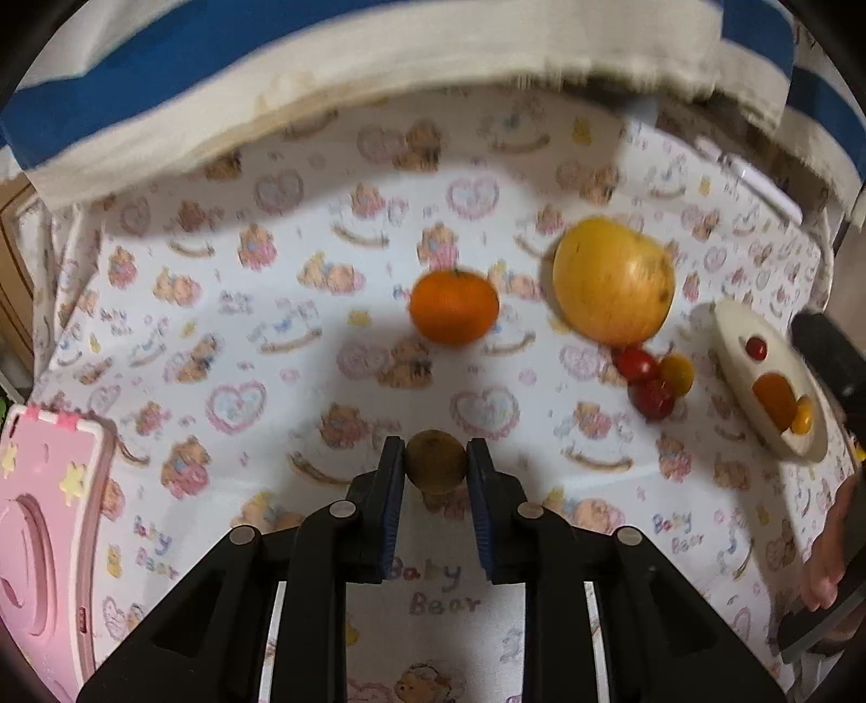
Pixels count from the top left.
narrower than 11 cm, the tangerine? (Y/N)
Y.

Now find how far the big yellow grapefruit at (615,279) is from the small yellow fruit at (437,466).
Approximately 14.3 cm.

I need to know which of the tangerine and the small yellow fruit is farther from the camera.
The tangerine.

